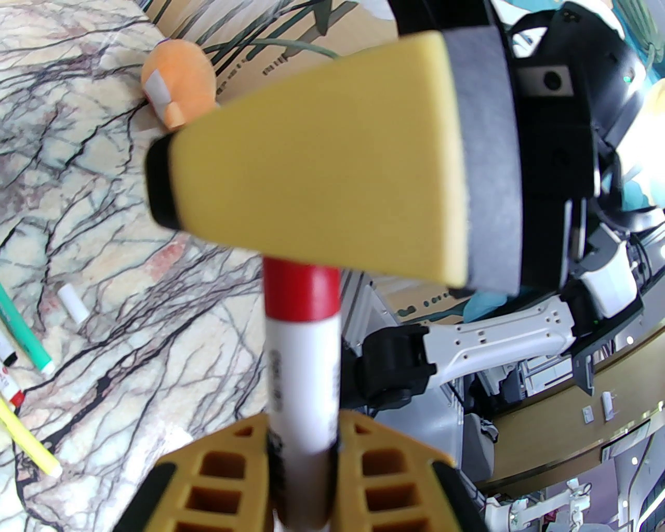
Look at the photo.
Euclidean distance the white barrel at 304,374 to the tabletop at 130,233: 0.305 m
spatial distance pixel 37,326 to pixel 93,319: 0.055 m
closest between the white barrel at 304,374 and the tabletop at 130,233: The white barrel
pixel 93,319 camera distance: 0.246 m
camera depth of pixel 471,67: 0.045 m
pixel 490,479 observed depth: 2.180 m
